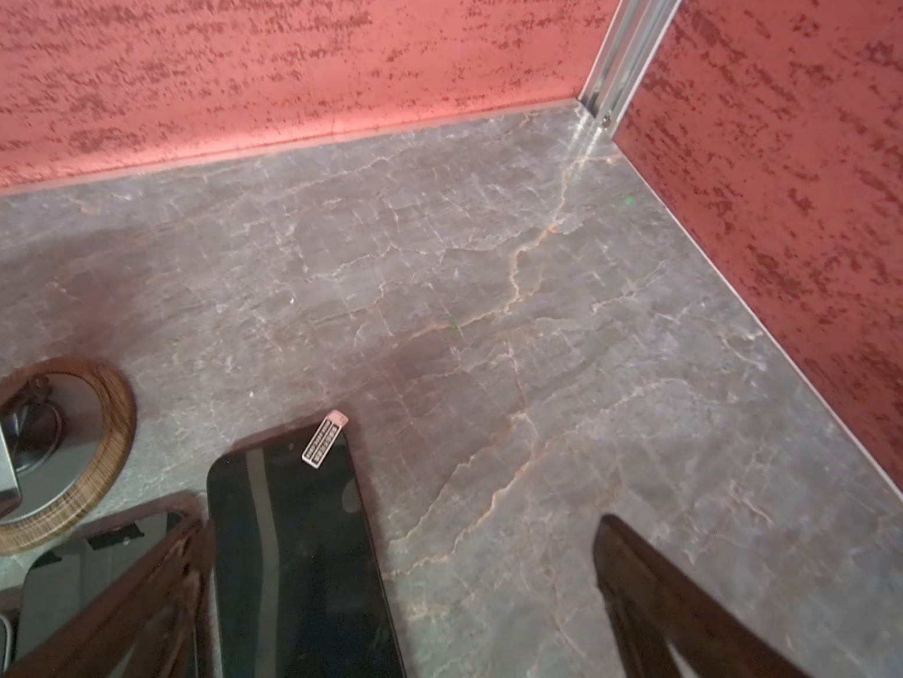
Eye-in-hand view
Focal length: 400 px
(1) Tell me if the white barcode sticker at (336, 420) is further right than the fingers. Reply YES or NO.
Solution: NO.
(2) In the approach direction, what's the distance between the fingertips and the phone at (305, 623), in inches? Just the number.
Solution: 1.4
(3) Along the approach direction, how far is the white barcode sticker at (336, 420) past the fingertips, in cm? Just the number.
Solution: 10.3
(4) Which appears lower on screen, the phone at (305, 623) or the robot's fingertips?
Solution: The phone at (305, 623).
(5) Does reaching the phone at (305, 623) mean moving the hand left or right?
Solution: left
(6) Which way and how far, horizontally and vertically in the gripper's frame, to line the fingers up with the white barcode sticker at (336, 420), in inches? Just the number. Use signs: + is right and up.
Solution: -1.1, -2.1
